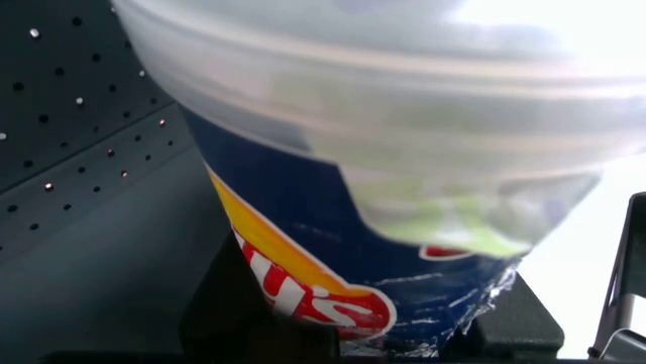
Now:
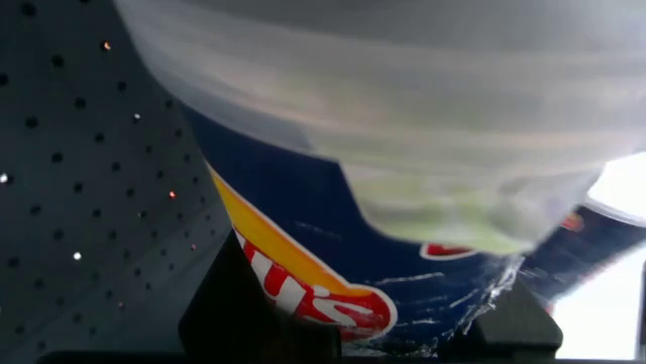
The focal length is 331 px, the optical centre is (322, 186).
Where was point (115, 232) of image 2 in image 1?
[83, 100]
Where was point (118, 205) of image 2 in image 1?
[84, 70]
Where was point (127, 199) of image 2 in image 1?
[93, 65]
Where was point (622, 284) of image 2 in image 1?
[606, 218]
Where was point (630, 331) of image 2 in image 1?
[608, 259]
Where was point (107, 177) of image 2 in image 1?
[68, 32]
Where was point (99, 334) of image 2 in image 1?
[74, 212]
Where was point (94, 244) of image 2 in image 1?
[60, 108]
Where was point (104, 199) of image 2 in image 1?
[67, 58]
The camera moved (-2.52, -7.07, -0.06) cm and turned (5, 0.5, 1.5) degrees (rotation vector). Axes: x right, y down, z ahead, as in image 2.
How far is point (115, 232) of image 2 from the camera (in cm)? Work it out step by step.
Same point in image 1: (83, 100)
Lens distortion: small
With the camera's turn undone = (83, 100) rotated by (-5, -0.5, -1.5) degrees = (81, 136)
Disparity in y = 136 − 232 = -96 px
Pixels from centre = 136 − 186 = -50 px
Depth = (focal length × move down − pixels from centre × move ahead) ÷ disparity = (331 × (-7.07) − (-50) × (-0.06)) ÷ (-96) = (-2340.17 − 3) ÷ (-96) = -2343.17 ÷ (-96) = 24.4 cm
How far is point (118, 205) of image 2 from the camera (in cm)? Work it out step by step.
Same point in image 1: (84, 70)
Lens distortion: small
With the camera's turn undone = (84, 70) rotated by (-5, -0.5, -1.5) degrees = (83, 107)
Disparity in y = 107 − 205 = -98 px
Pixels from centre = 107 − 186 = -79 px
Depth = (focal length × move down − pixels from centre × move ahead) ÷ disparity = (331 × (-7.07) − (-79) × (-0.06)) ÷ (-98) = (-2340.17 − 4.74) ÷ (-98) = -2344.91 ÷ (-98) = 23.9 cm
